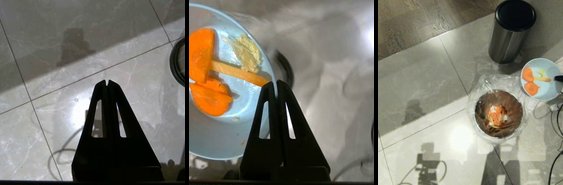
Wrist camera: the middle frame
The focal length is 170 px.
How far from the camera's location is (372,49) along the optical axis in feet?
1.706

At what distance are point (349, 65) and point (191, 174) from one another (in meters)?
0.847

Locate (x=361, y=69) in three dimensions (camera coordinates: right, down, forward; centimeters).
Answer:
(24.1, -7.0, 53.7)

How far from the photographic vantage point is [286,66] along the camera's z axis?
1.905 feet

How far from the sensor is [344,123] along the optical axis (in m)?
0.577

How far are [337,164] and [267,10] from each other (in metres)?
0.590

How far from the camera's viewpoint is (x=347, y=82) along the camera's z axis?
21.68 inches

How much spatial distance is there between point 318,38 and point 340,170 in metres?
0.466

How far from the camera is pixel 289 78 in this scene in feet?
1.919

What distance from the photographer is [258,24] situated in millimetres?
573

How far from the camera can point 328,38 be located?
538 millimetres

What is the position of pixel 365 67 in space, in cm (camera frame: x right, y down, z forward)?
(25.3, -7.4, 53.3)

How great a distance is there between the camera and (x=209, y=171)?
73.8 centimetres

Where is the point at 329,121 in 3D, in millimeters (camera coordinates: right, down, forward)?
(161, 99, 585)

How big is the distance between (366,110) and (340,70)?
0.150 meters

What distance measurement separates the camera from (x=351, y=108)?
56.4 cm

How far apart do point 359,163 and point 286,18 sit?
0.549 meters

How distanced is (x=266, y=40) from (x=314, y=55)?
0.171 m
